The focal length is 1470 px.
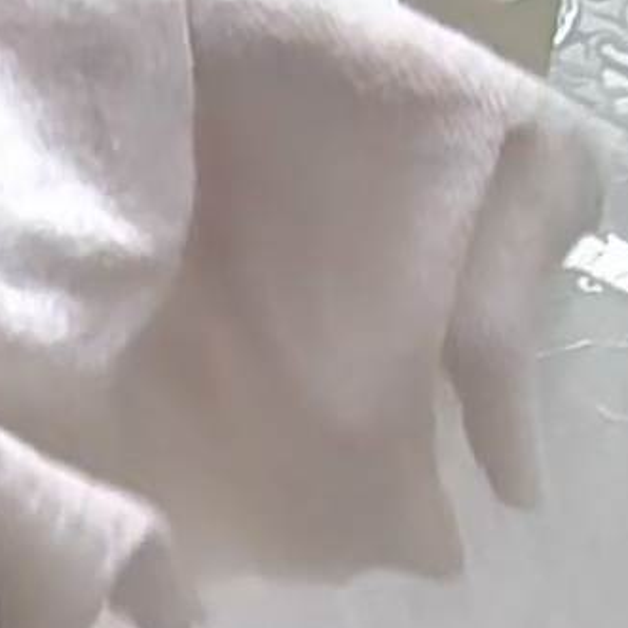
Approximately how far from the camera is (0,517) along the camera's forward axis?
8.15 inches

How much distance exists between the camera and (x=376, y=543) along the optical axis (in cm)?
29.5

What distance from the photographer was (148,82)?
0.745 ft

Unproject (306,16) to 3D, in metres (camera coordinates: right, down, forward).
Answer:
(-0.001, -0.046, 0.230)

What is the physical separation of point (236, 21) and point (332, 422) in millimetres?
70

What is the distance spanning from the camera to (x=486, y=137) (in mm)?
230

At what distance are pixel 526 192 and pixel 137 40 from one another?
0.214 feet

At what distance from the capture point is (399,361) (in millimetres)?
243

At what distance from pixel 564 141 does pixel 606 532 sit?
0.872 feet

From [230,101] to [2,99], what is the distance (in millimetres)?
35

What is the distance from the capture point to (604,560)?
1.567ft

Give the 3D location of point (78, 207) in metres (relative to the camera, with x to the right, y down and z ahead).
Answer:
(-0.035, -0.016, 0.229)

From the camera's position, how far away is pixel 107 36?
22.6 centimetres

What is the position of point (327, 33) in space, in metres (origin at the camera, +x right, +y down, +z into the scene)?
(0.002, -0.044, 0.230)

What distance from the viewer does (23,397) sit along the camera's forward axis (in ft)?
0.726

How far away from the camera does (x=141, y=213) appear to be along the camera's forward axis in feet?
0.767

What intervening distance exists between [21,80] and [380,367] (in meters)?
0.072
